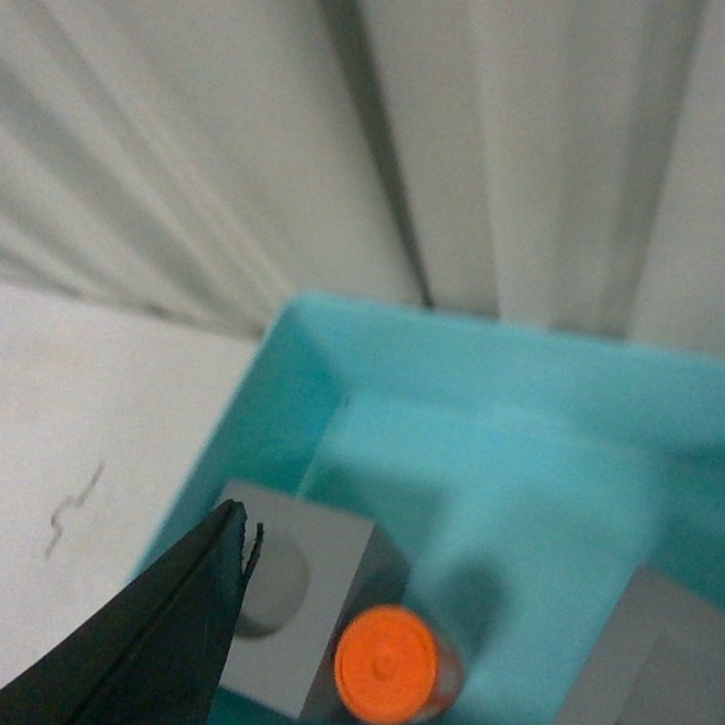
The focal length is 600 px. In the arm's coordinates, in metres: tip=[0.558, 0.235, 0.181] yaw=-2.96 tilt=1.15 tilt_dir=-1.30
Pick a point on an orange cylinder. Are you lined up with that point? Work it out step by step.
Orange cylinder: pixel (396, 671)
Spot straight below the gripper: (528, 698)
Gap right in the picture ≈ -0.050 m
Gap up in the picture ≈ 0.001 m
Picture right, in the arm's axes = (cos(yaw), sin(yaw)) = (cos(-2.96), sin(-2.96)) = (-0.984, -0.181)
Picture up, in the arm's axes = (-sin(yaw), cos(yaw)) = (0.181, -0.984)
Move = gap right * picture right + gap up * picture up = -0.050 * (-0.984, -0.181) + 0.001 * (0.181, -0.984) = (0.049, 0.008) m
Goal = tip + move = (0.558, 0.235) + (0.049, 0.008) = (0.607, 0.243) m
Length of the move = sqrt(0.049^2 + 0.008^2) = 0.050 m
Lined up (within 0.02 m)? 0.050 >= 0.02, so no
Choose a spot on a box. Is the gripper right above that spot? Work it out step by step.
Box: pixel (533, 464)
Spot straight below the gripper: (528, 698)
Gap right in the picture ≈ 0.016 m
Gap up in the picture ≈ 0.126 m
Picture right, in the arm's axes = (cos(yaw), sin(yaw)) = (cos(-2.96), sin(-2.96)) = (-0.984, -0.181)
Picture up, in the arm's axes = (-sin(yaw), cos(yaw)) = (0.181, -0.984)
Move = gap right * picture right + gap up * picture up = 0.016 * (-0.984, -0.181) + 0.126 * (0.181, -0.984) = (0.007, -0.127) m
Goal = tip + move = (0.558, 0.235) + (0.007, -0.127) = (0.565, 0.108) m
Length of the move = sqrt(0.007^2 + (-0.127)^2) = 0.127 m
Lined up (within 0.02 m)? 0.127 >= 0.02, so no
